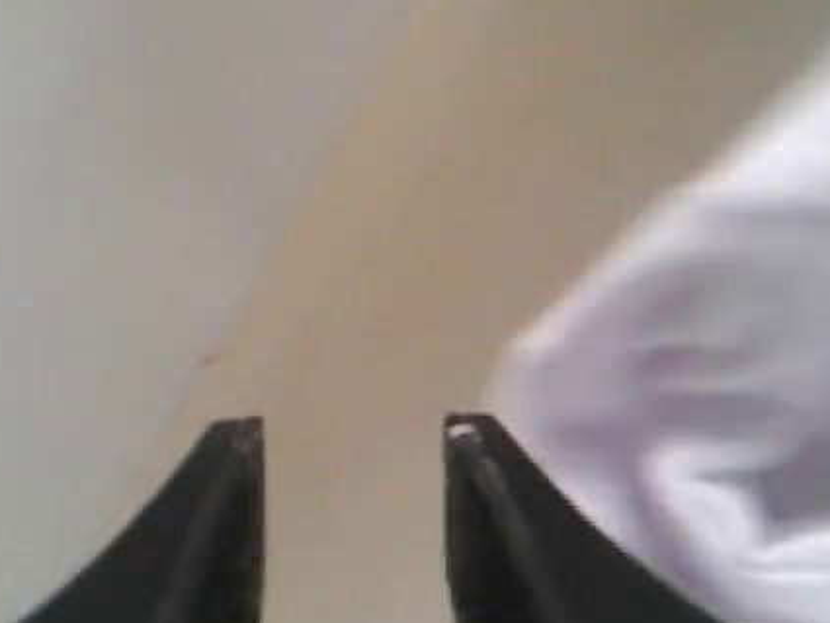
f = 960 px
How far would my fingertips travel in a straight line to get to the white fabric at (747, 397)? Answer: 23.3 centimeters
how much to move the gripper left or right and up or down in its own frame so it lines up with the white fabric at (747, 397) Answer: 12.9 centimeters right, 8.8 centimeters down
